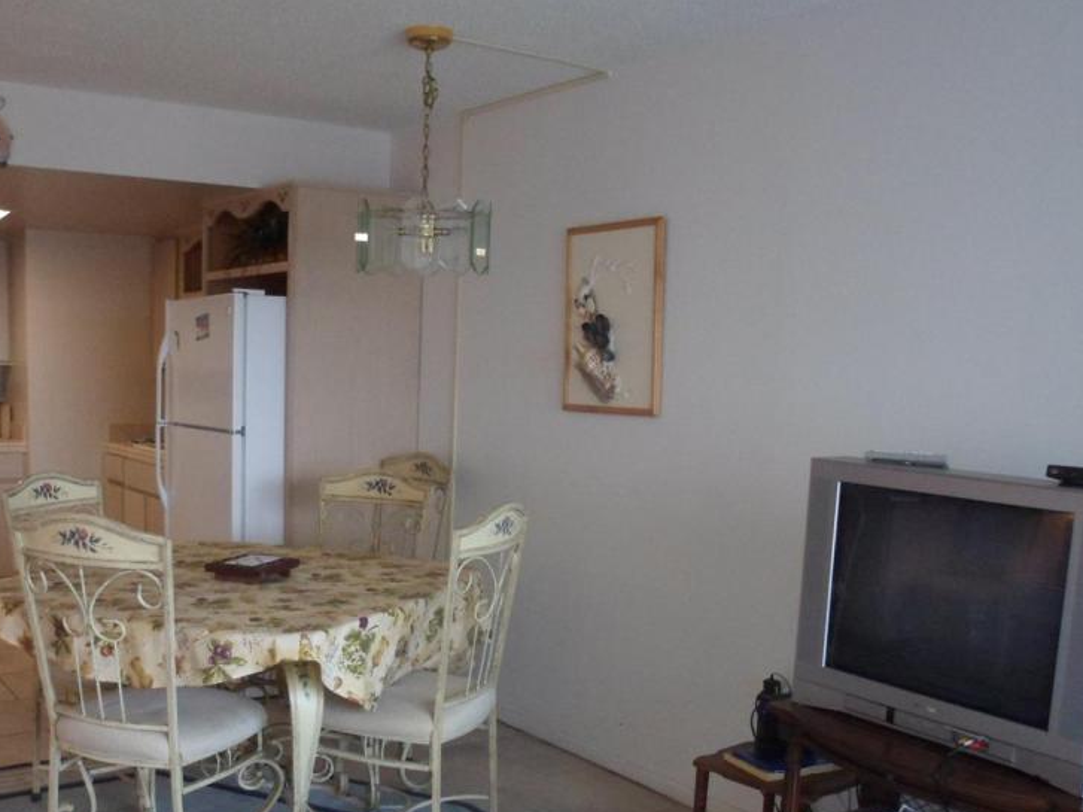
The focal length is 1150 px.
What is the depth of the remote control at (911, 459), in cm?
260.8
